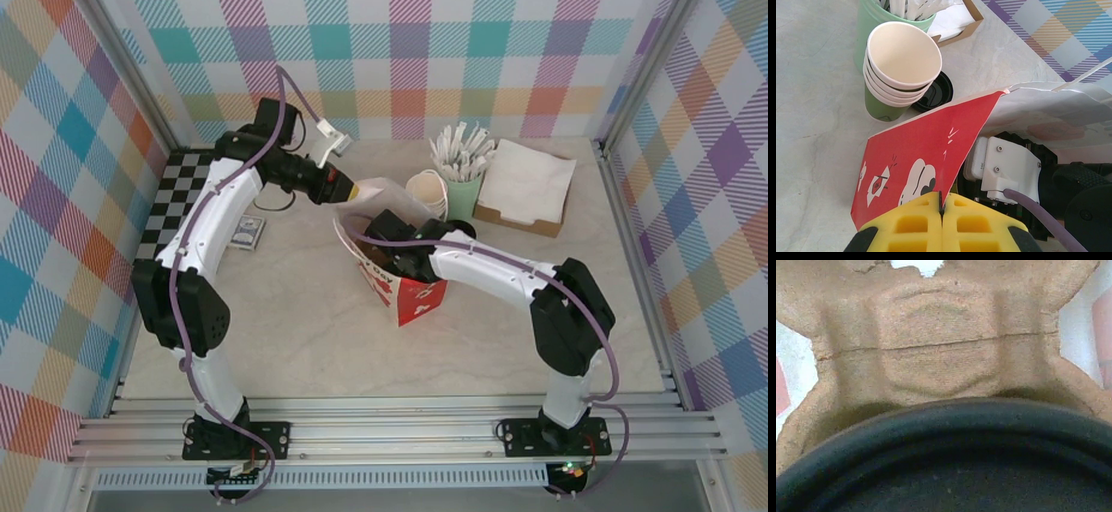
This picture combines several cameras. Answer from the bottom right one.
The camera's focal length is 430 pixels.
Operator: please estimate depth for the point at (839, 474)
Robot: Maybe 2.5 in.
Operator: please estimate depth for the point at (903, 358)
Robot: Maybe 4.2 in.
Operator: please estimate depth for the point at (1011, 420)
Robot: Maybe 2.4 in.
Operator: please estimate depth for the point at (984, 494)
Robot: Maybe 2.2 in.
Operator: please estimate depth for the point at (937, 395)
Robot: Maybe 4.1 in.
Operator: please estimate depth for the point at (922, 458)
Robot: Maybe 2.5 in.
